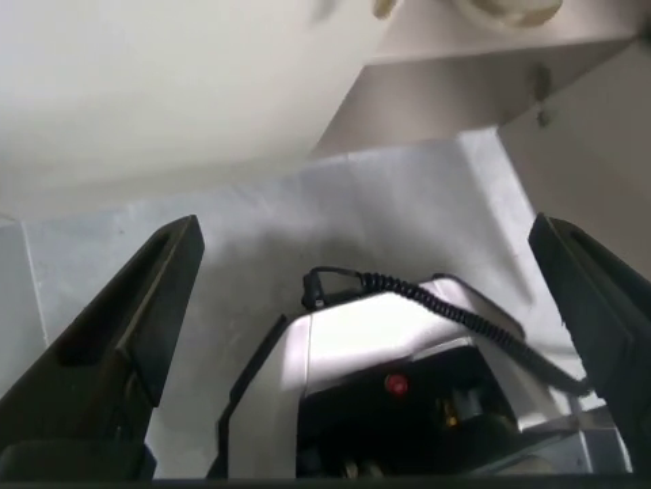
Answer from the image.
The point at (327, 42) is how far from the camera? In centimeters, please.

Around 32.9 centimeters

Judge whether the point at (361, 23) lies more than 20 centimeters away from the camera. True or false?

True

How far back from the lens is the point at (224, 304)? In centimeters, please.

Around 75.6 centimeters

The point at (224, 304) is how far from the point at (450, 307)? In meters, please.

Around 0.379 meters

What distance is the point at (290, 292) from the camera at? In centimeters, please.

Around 78.5 centimeters

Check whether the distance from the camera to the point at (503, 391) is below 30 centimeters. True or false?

False

